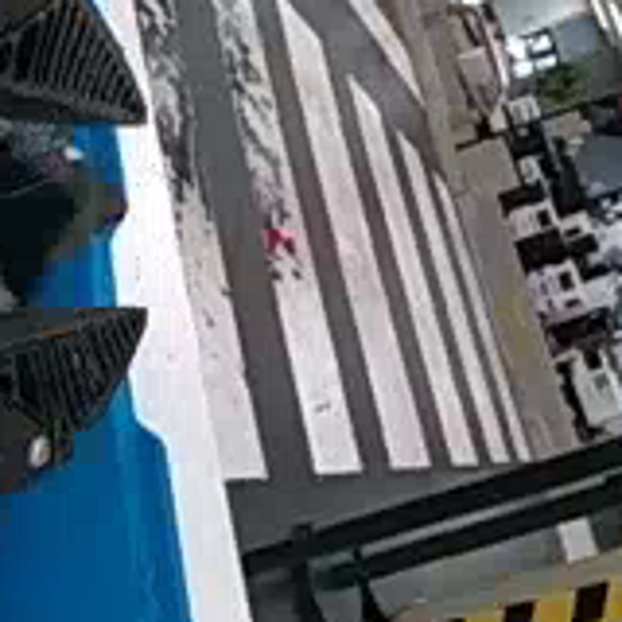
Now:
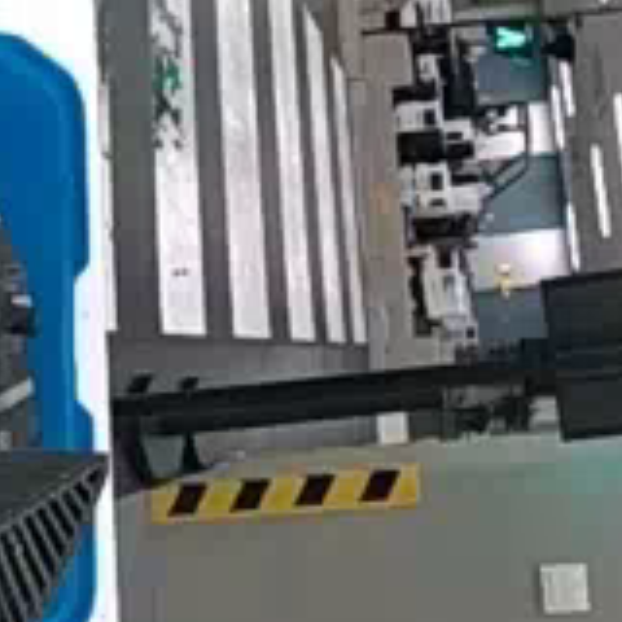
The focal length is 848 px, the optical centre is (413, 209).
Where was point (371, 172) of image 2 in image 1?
[498, 284]
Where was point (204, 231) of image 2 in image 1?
[340, 360]
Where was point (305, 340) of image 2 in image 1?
[467, 464]
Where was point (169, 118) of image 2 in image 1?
[282, 249]
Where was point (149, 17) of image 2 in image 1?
[245, 152]
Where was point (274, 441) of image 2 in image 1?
[454, 580]
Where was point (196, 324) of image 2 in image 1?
[350, 460]
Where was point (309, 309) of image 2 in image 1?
[464, 429]
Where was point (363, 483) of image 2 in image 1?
[570, 605]
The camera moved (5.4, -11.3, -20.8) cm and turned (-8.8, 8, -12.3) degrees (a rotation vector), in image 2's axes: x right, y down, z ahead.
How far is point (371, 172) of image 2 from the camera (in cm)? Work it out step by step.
Match in image 1: (498, 284)
Lens distortion: small
Corrected for the turn = (498, 284) rotated by (8.8, -8, 12.3) degrees = (376, 158)
Disparity in y = 158 - 172 = -14 px
Pixels from centre = 158 - 209 = -51 px
Depth = (focal length * move down - pixels from centre * move ahead) / disparity = (848 * (-11.3) - (-51) * (-20.8)) / (-14) = (-9582.4 - 1060.8) / (-14) = -10643.2 / (-14) = 760.2 cm
